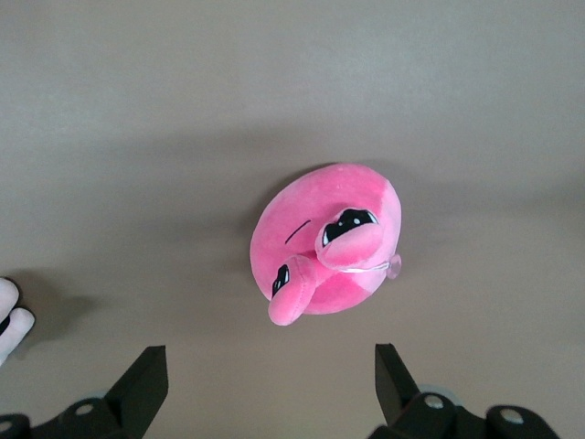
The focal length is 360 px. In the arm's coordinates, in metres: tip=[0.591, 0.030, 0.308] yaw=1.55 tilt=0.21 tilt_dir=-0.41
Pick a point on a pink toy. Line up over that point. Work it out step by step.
Pink toy: at (325, 235)
Where the gripper would land: (298, 217)
Gap right in the image ≈ 0.027 m
Gap up in the image ≈ 0.004 m
Image right, in the arm's axes = (cos(yaw), sin(yaw)) = (cos(1.55), sin(1.55)) = (0.021, 1.000)
Image up, in the arm's axes = (-sin(yaw), cos(yaw)) = (-1.000, 0.021)
Move = gap right × image right + gap up × image up = 0.027 × (0.021, 1.000) + 0.004 × (-1.000, 0.021) = (-0.003, 0.027) m
Target = tip + move = (0.591, 0.030) + (-0.003, 0.027) = (0.588, 0.057) m
Distance to move = √((-0.003)² + 0.027²) = 0.027 m
Already lined up (within 0.02 m)? 0.027 ≥ 0.02, so no
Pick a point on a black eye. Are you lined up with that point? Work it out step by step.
Black eye: at (283, 276)
Where the gripper would land: (298, 217)
Gap right in the image ≈ -0.009 m
Gap up in the image ≈ -0.033 m
Image right, in the arm's axes = (cos(yaw), sin(yaw)) = (cos(1.55), sin(1.55)) = (0.021, 1.000)
Image up, in the arm's axes = (-sin(yaw), cos(yaw)) = (-1.000, 0.021)
Move = gap right × image right + gap up × image up = -0.009 × (0.021, 1.000) + (-0.033) × (-1.000, 0.021) = (0.033, -0.010) m
Target = tip + move = (0.591, 0.030) + (0.033, -0.010) = (0.624, 0.020) m
Distance to move = √(0.033² + (-0.010)²) = 0.034 m
Lined up (within 0.02 m)? 0.034 ≥ 0.02, so no
